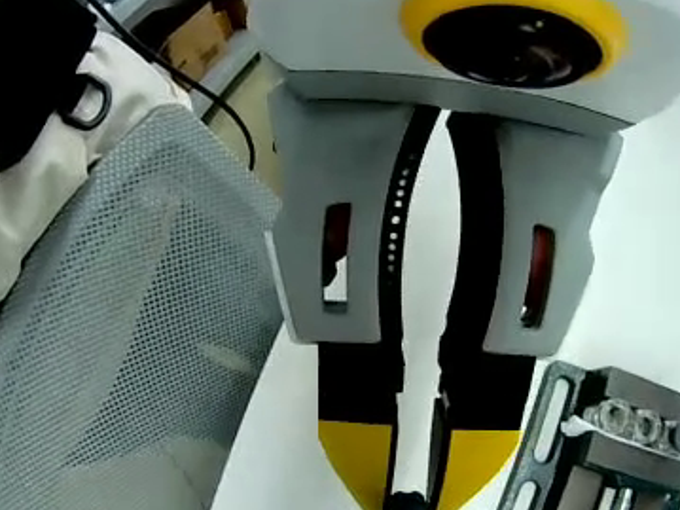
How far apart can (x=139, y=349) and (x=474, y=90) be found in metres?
0.272

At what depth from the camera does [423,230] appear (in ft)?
0.985

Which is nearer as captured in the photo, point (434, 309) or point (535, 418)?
point (535, 418)

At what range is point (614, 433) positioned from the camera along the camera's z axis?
0.551ft

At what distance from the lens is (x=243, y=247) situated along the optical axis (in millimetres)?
293

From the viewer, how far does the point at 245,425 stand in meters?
0.262

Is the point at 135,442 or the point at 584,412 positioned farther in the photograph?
the point at 135,442

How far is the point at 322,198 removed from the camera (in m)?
0.091

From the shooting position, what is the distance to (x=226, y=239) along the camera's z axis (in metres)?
0.284

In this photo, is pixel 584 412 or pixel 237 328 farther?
pixel 237 328

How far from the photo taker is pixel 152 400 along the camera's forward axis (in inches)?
10.66

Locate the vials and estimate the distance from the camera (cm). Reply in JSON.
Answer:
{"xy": [643, 421], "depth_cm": 16.4}

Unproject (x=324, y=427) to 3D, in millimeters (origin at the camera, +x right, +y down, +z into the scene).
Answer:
(-5, 46, 102)

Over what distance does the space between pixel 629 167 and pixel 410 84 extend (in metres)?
0.338

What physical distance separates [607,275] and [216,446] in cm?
35.7

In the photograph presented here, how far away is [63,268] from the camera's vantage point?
0.682ft

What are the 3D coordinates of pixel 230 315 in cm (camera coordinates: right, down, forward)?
(-8.6, 4.5, 30.3)

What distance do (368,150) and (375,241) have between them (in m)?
0.021
